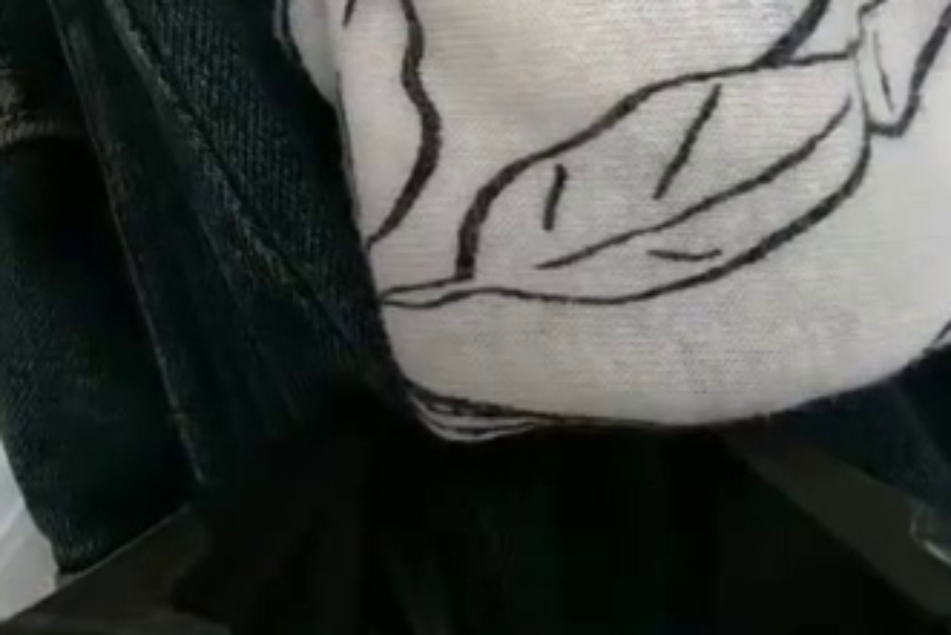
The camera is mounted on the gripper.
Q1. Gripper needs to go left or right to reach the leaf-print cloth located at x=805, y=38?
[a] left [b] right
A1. b

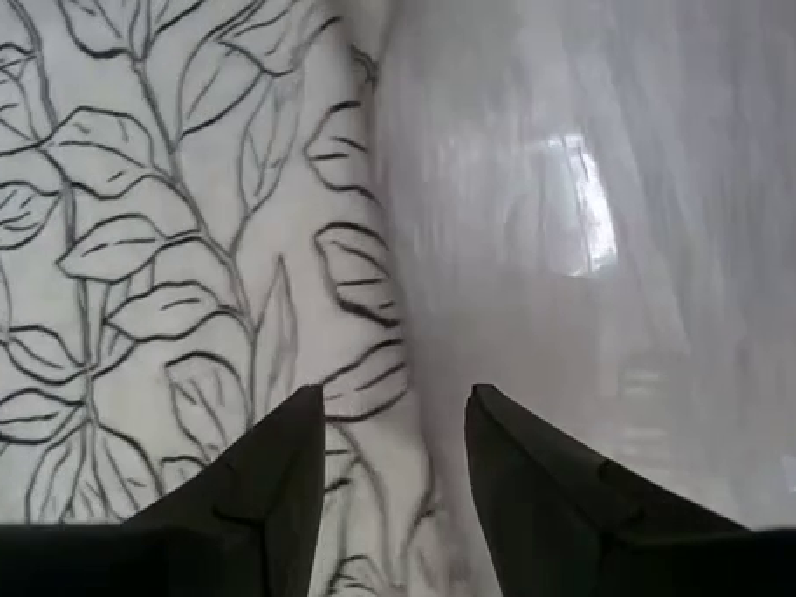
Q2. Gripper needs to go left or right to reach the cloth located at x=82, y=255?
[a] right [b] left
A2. b

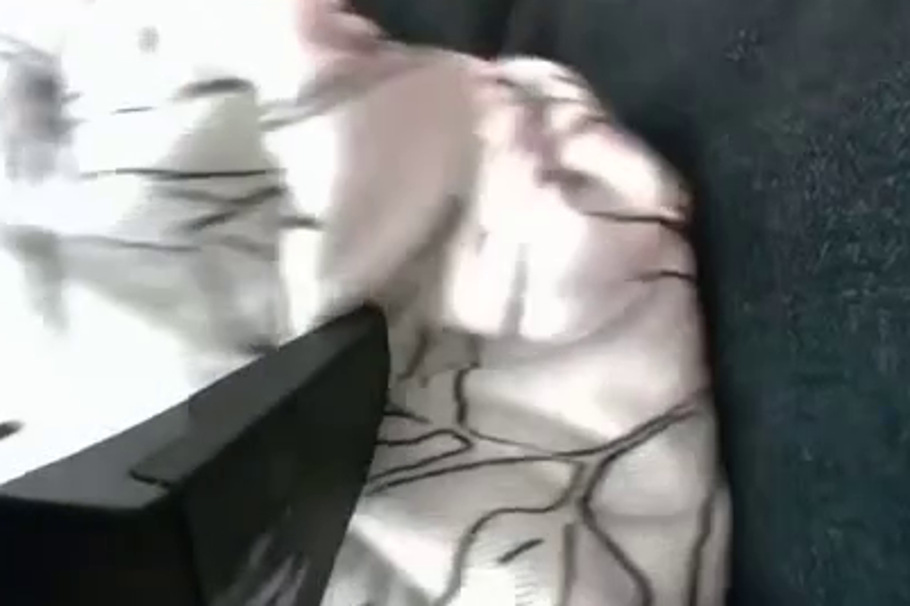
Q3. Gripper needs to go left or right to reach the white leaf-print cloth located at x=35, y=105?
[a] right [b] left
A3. b

